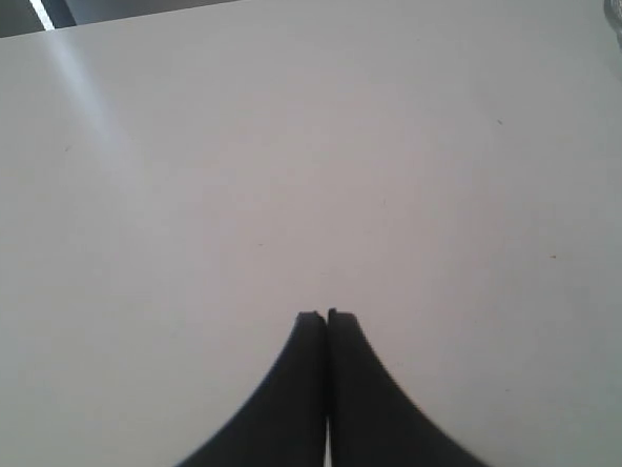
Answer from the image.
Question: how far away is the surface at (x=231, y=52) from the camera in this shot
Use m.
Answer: Roughly 0.560m from the viewpoint.

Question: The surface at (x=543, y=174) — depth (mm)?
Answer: About 347mm from the camera.

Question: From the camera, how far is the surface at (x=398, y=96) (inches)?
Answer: Approximately 17.6in.

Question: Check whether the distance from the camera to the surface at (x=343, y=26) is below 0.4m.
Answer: no

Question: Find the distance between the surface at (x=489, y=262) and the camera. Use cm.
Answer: I'd estimate 30.0cm.

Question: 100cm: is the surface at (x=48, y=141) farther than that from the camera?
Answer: no

